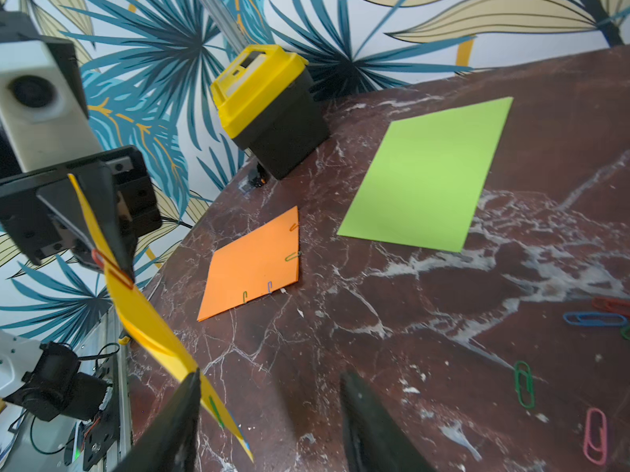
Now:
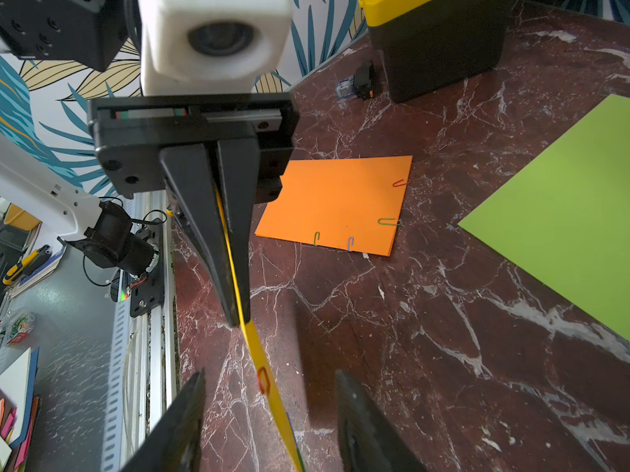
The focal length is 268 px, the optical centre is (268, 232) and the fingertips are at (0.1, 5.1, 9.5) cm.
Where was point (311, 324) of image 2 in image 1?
[253, 373]
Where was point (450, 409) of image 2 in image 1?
[373, 379]
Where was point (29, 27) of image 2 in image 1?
out of view
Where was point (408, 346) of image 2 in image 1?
[330, 345]
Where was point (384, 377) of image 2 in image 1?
[319, 384]
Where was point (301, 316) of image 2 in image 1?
[244, 371]
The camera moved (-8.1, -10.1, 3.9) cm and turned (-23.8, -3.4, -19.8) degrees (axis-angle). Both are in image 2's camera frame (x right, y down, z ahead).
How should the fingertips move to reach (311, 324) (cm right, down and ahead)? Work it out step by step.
Match in image 1: (253, 373)
Lens distortion: small
With the camera's turn undone = (253, 373) rotated by (23.8, 3.4, 19.8) degrees = (246, 243)
Parallax in y = 243 - 324 = -81 px
Pixels from centre = 243 - 232 = 11 px
Depth = (focal length · move down - pixels from centre · move ahead) / parallax = (268 · (-10.1) - 11 · 3.9) / (-81) = (-2706.8 - 42.9) / (-81) = -2749.7 / (-81) = 33.9 cm
Right of the camera ≈ 5.4 cm
Down from the camera ≈ 10.9 cm
Offset = (right, down, depth) - fingertips = (5.4, 10.9, 33.9) - (0.1, 5.1, 9.5) = (5.3, 5.8, 24.4) cm
Is that point where the fingertips would close? no
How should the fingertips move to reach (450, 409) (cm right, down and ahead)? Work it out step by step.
Match in image 1: (373, 379)
Lens distortion: small
With the camera's turn undone = (373, 379) rotated by (23.8, 3.4, 19.8) degrees = (343, 283)
Parallax in y = 283 - 409 = -126 px
Pixels from centre = 283 - 232 = 51 px
Depth = (focal length · move down - pixels from centre · move ahead) / parallax = (268 · (-10.1) - 51 · 3.9) / (-126) = (-2706.8 - 198.9) / (-126) = -2905.7 / (-126) = 23.1 cm
Right of the camera ≈ 15.7 cm
Down from the camera ≈ 14.3 cm
Offset = (right, down, depth) - fingertips = (15.7, 14.3, 23.1) - (0.1, 5.1, 9.5) = (15.6, 9.2, 13.6) cm
Is that point where the fingertips would close? no
